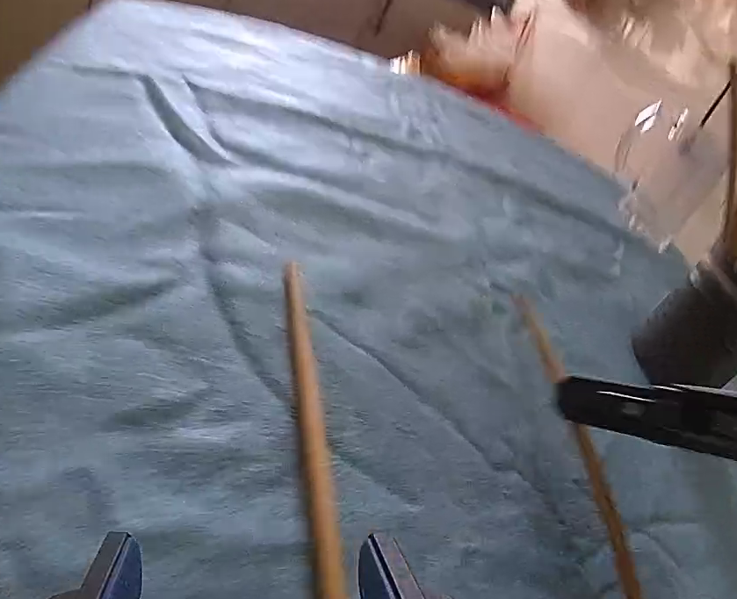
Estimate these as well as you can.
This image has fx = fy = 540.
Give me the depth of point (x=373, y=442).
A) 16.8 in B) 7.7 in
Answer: B
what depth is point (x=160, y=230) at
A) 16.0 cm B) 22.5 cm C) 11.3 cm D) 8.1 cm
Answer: B
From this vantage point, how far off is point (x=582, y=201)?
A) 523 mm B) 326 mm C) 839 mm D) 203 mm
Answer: A
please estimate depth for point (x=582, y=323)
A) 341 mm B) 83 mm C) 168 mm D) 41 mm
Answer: A
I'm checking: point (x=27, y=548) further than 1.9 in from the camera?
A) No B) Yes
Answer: B
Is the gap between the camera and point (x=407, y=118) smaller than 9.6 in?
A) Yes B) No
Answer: B
